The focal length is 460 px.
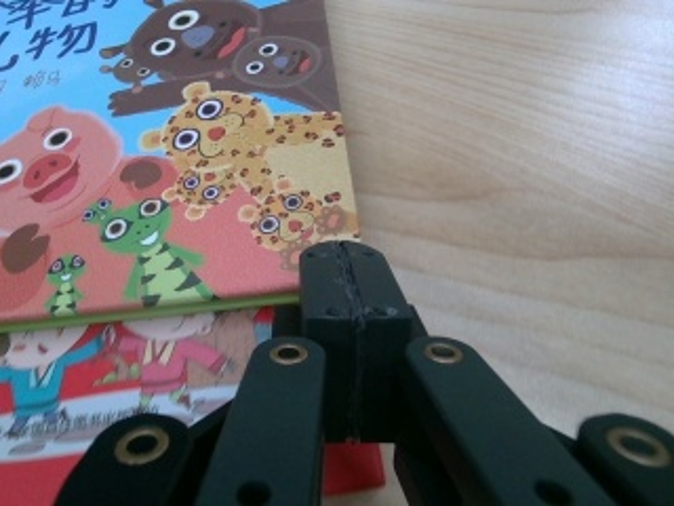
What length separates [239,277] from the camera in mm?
111

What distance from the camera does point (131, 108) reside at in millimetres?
147

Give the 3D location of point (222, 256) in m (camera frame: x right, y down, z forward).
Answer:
(-0.030, 0.001, 0.119)

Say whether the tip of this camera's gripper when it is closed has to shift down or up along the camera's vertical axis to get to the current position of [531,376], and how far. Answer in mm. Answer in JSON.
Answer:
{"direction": "down", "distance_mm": 24}

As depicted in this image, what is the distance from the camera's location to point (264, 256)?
10.4 centimetres

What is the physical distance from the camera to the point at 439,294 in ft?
0.422

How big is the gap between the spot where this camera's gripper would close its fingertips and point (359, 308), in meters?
0.038

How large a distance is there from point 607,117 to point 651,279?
60mm

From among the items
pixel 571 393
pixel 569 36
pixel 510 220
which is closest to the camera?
pixel 571 393

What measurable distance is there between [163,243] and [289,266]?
43 millimetres

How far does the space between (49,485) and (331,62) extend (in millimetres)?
141

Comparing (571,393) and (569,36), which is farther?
(569,36)

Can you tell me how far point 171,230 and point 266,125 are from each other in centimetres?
4.1

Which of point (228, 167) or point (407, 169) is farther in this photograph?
point (407, 169)

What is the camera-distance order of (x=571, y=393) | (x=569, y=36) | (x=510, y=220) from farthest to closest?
(x=569, y=36) > (x=510, y=220) > (x=571, y=393)

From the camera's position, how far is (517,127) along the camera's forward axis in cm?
15.7

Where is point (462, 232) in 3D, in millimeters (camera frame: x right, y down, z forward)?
(36, -6, 138)

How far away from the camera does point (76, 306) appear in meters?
0.112

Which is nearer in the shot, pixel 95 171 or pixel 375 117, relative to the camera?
pixel 95 171

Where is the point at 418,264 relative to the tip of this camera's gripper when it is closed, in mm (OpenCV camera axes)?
(23, -3, 21)

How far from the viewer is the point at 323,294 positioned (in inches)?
3.13

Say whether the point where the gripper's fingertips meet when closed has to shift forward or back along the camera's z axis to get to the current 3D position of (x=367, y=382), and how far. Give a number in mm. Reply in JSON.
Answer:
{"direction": "back", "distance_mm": 38}

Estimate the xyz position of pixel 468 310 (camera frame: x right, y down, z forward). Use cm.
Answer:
(3.5, 1.5, 12.5)

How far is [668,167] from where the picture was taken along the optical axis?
0.474 feet

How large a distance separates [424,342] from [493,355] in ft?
0.174

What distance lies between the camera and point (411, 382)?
0.068 meters

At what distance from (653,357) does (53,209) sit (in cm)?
16.4
